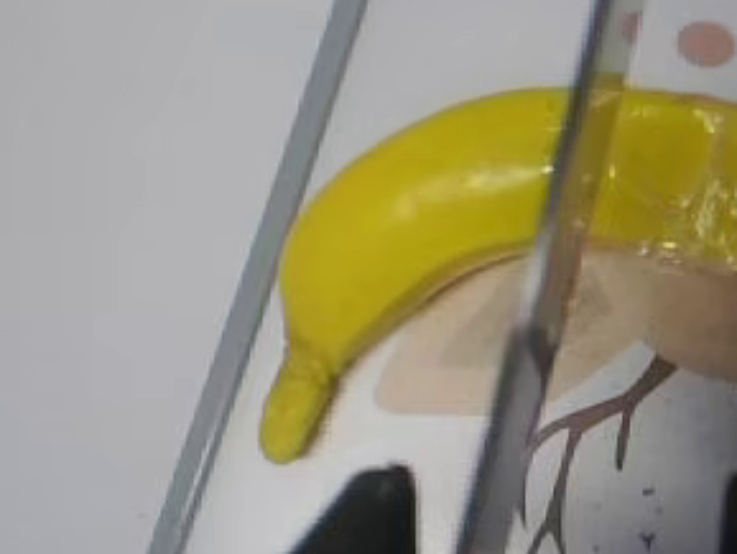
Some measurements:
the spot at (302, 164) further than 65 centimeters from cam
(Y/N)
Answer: N.
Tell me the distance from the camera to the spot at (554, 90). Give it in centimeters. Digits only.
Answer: 26.1
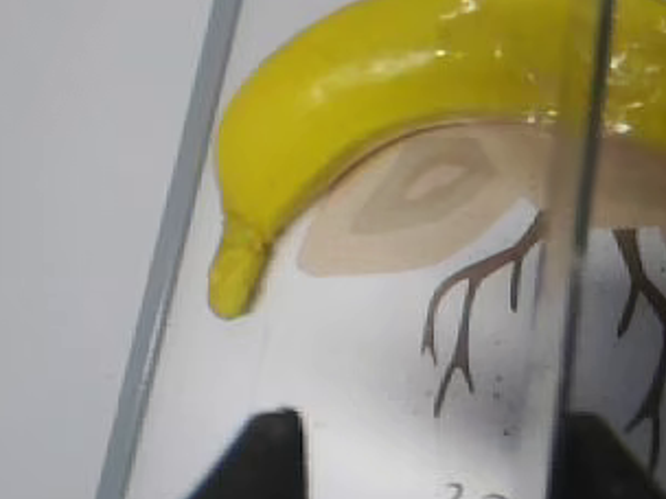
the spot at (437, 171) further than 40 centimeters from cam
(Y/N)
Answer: N.
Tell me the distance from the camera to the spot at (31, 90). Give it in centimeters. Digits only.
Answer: 29.9
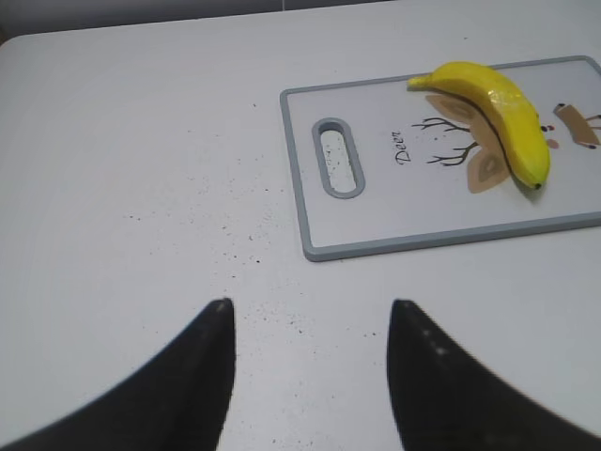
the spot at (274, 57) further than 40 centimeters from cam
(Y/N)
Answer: Y.
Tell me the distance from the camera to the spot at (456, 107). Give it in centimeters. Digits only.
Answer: 49.1
